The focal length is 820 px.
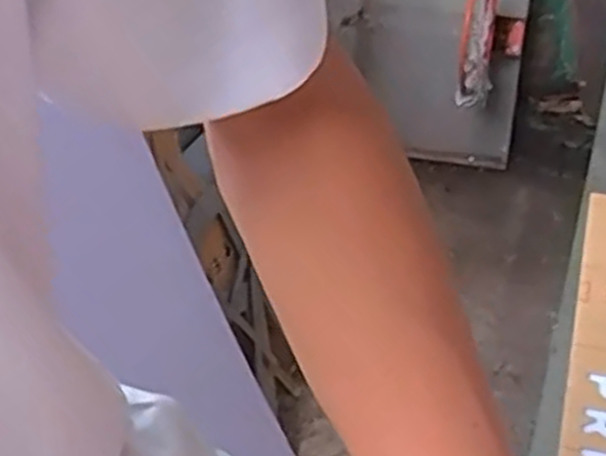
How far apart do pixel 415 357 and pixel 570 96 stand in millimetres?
2311

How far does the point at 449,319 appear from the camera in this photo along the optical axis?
0.30 m

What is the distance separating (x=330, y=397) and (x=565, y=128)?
2252 millimetres

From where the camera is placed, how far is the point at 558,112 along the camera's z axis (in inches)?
96.39

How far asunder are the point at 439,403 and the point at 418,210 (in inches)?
2.92

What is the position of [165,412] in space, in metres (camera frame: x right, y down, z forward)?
(-0.064, 0.087, 0.397)

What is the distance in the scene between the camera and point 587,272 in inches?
24.93

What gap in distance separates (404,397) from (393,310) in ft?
0.10

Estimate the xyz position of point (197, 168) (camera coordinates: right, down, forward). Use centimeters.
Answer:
(-16.7, -9.4, 139.0)

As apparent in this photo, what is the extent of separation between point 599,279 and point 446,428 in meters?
0.40

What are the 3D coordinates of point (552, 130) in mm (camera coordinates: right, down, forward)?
(736, -288, 2383)

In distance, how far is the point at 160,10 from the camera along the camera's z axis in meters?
0.24

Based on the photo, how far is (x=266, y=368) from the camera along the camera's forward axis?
1.59m

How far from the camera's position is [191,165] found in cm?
138.7

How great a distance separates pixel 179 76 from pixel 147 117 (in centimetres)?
3.8

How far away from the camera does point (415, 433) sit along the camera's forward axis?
11.13 inches

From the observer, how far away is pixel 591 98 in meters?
2.36

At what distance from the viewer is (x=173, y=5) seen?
9.52 inches
